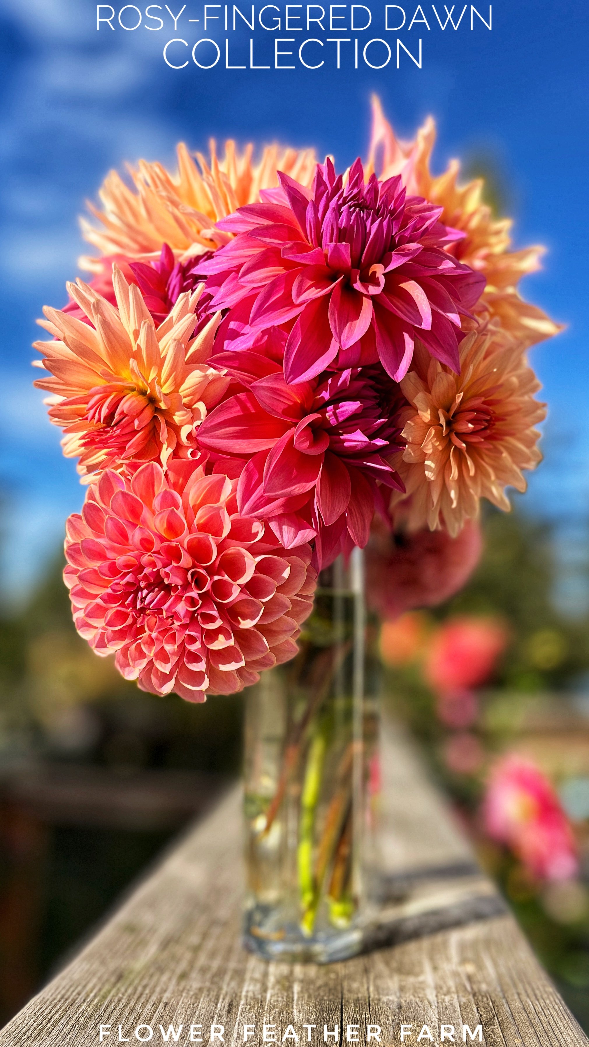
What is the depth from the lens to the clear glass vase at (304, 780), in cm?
64.6
